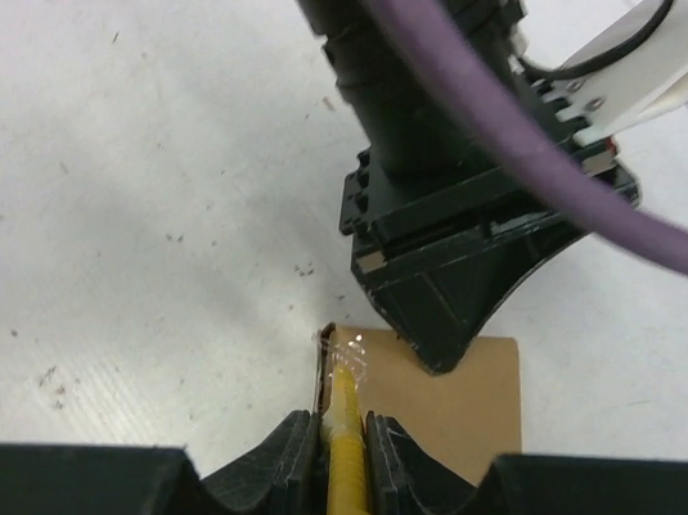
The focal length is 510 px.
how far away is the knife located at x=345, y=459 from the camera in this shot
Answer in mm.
From the viewpoint of this photo, the knife located at x=345, y=459 is 111 millimetres away.
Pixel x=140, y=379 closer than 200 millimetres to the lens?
Nope
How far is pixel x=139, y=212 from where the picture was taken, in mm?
The camera sees pixel x=139, y=212 at a depth of 287 millimetres.
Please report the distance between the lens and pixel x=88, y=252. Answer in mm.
The distance from the camera to pixel x=88, y=252 comes out to 280 millimetres.
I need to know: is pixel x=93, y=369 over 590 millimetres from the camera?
Nope
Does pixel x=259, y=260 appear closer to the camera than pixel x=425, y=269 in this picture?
Nope
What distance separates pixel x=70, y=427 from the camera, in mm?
The distance from the camera to pixel x=70, y=427 comes out to 260 millimetres.
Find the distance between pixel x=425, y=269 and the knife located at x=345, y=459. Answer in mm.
The estimated distance from the knife located at x=345, y=459 to pixel x=425, y=269 is 91 millimetres.
